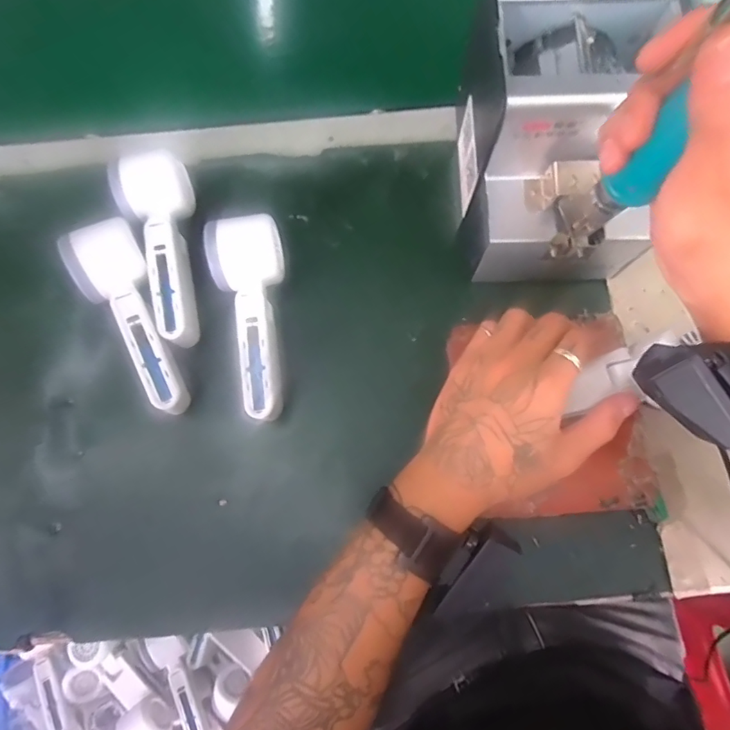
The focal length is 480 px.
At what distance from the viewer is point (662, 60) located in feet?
0.70

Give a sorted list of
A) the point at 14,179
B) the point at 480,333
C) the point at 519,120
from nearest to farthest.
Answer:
1. the point at 519,120
2. the point at 480,333
3. the point at 14,179

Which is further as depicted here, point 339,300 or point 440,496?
point 339,300

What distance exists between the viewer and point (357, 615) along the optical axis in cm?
29.4

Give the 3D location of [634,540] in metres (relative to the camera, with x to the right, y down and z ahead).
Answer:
(0.205, 0.134, 0.367)

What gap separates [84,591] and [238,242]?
0.29 m

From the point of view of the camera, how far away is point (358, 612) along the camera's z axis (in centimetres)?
29.4

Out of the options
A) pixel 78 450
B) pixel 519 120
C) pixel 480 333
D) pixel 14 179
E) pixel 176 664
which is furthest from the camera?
pixel 176 664

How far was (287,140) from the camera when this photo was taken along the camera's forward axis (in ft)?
1.49

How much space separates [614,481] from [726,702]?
0.82 metres

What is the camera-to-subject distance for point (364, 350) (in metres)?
0.41

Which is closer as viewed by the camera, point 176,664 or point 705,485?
point 705,485

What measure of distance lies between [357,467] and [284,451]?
0.209 ft

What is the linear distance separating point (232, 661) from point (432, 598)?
18.32 inches

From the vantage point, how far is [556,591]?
1.188 feet

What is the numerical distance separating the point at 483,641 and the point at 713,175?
0.44 m

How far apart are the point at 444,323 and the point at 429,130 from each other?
0.612ft

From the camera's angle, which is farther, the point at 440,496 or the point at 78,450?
the point at 78,450

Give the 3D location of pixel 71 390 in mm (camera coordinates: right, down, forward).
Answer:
(-249, 21, 409)

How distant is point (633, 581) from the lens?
1.185ft

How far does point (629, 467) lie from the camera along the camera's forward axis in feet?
1.12

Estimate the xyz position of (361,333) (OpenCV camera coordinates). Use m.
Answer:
(-0.003, -0.027, 0.415)

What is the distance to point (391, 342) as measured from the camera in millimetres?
412
